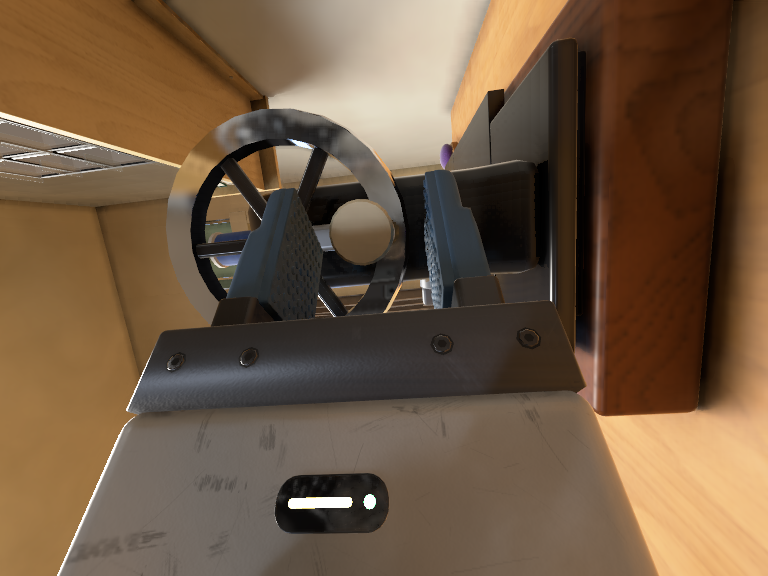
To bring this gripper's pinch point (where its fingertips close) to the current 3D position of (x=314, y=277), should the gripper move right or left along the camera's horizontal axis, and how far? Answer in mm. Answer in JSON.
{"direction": "left", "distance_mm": 22}

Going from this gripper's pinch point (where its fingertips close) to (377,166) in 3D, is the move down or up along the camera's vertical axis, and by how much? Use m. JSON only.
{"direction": "up", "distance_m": 0.030}

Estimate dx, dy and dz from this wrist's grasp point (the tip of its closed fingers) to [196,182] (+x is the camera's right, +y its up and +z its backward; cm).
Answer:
(-9.2, 2.5, -3.0)

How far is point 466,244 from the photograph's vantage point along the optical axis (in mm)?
86

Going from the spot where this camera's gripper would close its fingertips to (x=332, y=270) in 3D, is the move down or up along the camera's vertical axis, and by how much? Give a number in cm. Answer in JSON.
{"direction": "down", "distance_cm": 1.9}

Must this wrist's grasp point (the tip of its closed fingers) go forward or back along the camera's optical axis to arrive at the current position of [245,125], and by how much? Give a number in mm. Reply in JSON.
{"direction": "forward", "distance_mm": 23}

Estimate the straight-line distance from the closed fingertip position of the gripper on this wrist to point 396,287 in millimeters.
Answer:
46

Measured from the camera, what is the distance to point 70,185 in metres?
1.23

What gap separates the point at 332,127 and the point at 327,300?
89 mm

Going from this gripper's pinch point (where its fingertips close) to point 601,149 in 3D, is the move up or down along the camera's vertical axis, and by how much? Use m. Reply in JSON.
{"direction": "up", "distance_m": 0.038}

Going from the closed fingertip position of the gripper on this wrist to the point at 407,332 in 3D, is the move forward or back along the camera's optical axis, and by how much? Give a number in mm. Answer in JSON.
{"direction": "back", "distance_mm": 61}

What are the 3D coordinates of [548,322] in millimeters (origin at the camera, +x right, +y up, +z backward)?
(35, -7, -63)

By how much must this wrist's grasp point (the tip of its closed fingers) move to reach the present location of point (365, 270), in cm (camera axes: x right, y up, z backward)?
(-0.5, -1.9, -6.5)

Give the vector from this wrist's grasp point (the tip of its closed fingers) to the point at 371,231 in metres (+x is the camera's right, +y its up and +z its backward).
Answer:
(0.003, -0.010, 0.019)

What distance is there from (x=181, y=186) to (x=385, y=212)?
0.12 meters

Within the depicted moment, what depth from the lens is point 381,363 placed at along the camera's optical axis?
63 millimetres

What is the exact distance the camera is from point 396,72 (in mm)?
628

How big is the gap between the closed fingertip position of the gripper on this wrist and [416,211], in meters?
0.07

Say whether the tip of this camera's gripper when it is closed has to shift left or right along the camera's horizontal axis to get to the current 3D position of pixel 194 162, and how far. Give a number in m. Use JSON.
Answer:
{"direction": "left", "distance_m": 0.092}
